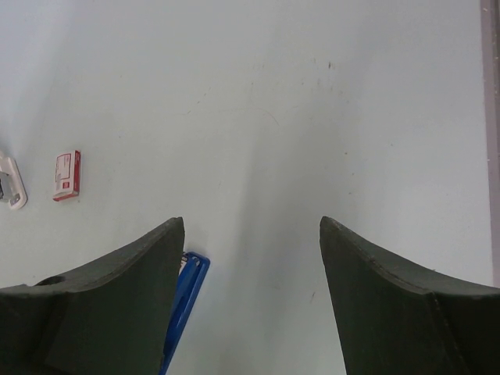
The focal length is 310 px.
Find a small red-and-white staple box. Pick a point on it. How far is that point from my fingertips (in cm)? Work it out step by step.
Where the fingertips would meet: at (251, 223), depth ≈ 14.9 cm
Small red-and-white staple box: at (68, 162), depth ≈ 46.8 cm
Ahead = object depth − fingertip depth = 46.8 − 14.9 = 31.9 cm
Right of the fingertips ≈ -28.5 cm
Down from the fingertips ≈ -5.9 cm
Total distance = √(ahead² + right² + down²) = √(31.9² + (-28.5)² + (-5.9)²) = 43.2 cm
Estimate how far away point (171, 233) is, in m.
0.127
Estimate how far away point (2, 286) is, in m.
0.455
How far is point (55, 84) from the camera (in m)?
0.561
